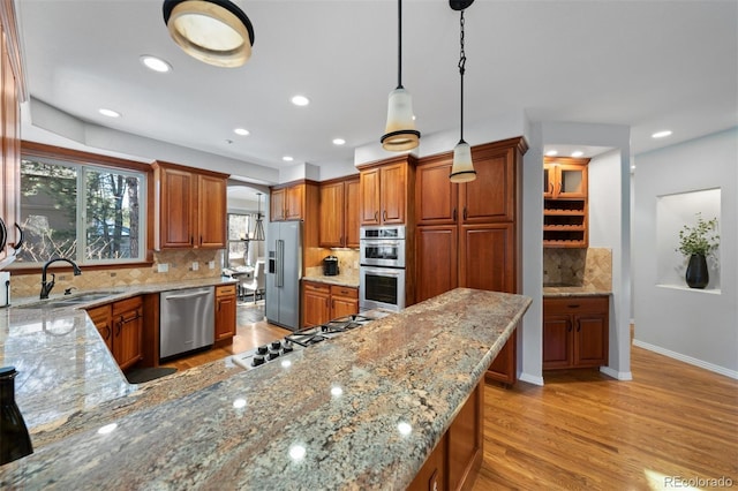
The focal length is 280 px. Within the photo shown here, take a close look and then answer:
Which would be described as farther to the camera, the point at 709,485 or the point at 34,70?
the point at 34,70

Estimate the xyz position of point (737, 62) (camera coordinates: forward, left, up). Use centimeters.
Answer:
(202, -263, 131)

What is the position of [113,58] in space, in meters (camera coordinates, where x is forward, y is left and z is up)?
(1.96, 1.77, 1.30)

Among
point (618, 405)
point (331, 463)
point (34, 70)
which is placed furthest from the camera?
point (618, 405)

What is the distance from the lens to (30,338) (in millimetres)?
1609

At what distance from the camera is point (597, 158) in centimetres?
335

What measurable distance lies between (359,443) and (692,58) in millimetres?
3194

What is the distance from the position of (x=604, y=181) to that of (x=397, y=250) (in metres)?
2.54

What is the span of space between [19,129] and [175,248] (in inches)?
80.9

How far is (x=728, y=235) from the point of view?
10.3ft

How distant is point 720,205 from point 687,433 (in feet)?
9.06

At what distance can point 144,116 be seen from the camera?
2.86 metres

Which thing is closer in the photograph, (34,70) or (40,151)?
(34,70)

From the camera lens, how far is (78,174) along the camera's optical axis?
10.6ft

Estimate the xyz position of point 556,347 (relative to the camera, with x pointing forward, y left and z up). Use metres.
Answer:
(3.13, -2.08, -1.13)

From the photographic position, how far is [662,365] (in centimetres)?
333

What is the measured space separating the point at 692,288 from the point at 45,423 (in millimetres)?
5571

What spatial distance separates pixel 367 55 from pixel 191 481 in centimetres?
228

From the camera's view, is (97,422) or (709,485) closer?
(97,422)

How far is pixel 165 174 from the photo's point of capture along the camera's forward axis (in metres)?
3.57

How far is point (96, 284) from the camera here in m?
3.27

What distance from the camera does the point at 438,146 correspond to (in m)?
3.26

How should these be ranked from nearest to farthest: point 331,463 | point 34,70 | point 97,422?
point 331,463 → point 97,422 → point 34,70
